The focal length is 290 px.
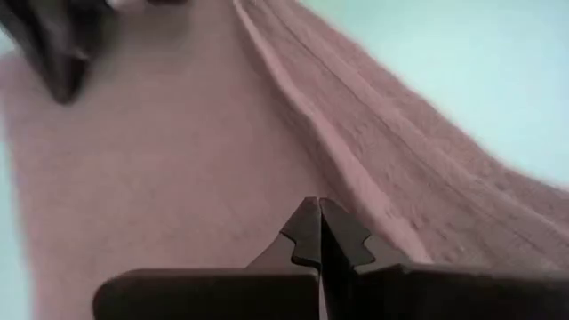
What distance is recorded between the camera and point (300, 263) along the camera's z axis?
0.197 ft

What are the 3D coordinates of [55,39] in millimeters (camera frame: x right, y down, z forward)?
(-156, -83, 194)

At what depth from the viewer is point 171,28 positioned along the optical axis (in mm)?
234

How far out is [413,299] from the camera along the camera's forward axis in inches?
1.55

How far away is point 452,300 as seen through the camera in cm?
3.5

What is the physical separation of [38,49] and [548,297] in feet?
0.90

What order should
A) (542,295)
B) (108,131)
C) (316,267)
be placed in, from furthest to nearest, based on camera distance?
(108,131), (316,267), (542,295)

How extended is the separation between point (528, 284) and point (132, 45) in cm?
27.0

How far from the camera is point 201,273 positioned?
1.41 inches

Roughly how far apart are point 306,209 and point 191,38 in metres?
0.20

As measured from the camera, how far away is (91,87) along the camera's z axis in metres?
0.22

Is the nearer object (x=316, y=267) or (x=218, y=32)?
(x=316, y=267)

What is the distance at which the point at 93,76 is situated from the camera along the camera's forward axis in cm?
22.4

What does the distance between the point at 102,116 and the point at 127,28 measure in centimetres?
7.5

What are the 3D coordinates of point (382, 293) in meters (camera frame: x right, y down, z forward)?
(0.017, 0.023, 0.049)

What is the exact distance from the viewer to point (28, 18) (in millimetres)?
189

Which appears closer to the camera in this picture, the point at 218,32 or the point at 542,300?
the point at 542,300

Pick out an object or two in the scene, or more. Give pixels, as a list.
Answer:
- long fold ridge (356, 169)
